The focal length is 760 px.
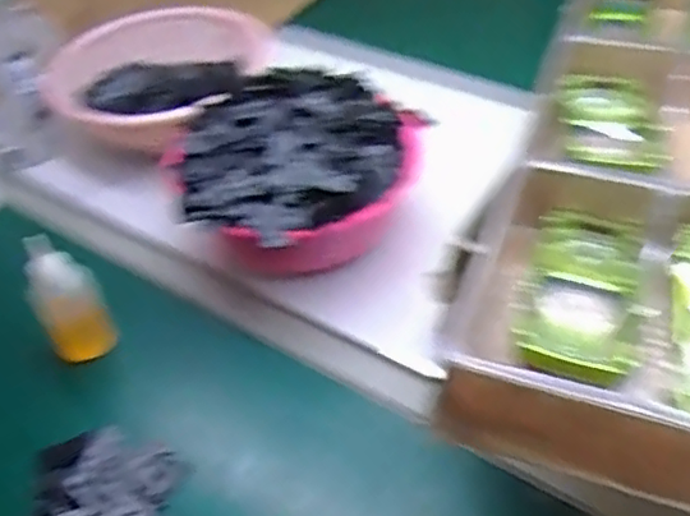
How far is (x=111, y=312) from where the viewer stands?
1.846 feet

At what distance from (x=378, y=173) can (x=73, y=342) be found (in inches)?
10.06

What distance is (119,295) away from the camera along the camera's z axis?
565mm

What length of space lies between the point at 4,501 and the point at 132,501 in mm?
125

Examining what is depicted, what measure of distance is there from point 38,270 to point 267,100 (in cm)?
21.0

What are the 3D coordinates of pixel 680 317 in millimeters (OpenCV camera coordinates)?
(160, 28, 358)

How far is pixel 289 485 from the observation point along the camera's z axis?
482 mm

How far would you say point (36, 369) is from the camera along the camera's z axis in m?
0.57

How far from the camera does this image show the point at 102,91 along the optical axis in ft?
2.38

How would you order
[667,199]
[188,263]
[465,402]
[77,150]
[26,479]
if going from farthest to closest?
[77,150] > [188,263] > [26,479] > [667,199] > [465,402]

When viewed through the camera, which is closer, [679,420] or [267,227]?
[679,420]

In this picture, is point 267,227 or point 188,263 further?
point 188,263

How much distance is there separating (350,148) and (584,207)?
18.1cm

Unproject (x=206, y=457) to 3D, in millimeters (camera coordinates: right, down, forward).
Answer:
(-90, 130, 497)

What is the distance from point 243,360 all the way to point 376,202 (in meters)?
0.15

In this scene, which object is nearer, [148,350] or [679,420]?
[679,420]

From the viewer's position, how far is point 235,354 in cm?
54.2

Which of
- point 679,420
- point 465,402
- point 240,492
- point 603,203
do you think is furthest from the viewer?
point 240,492

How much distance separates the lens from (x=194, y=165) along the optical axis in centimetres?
56.3

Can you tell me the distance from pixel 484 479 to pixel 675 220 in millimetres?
195

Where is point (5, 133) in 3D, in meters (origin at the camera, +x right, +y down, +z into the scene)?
(-0.315, -0.116, 0.705)

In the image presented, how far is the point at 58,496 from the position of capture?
0.48 m

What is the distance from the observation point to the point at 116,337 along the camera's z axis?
569 mm
